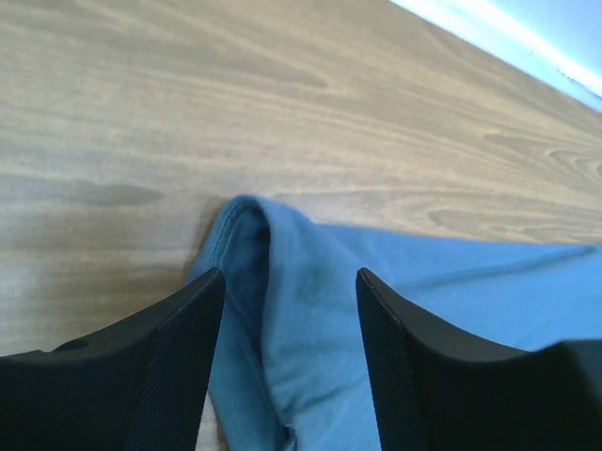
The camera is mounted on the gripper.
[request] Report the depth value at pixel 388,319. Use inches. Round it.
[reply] The depth is 4 in.
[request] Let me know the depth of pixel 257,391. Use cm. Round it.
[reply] 18 cm or so.
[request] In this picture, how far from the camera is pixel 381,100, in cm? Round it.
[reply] Somewhere near 24 cm.
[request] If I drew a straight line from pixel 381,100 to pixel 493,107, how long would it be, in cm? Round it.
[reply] It's about 12 cm.
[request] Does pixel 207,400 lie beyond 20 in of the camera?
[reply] no
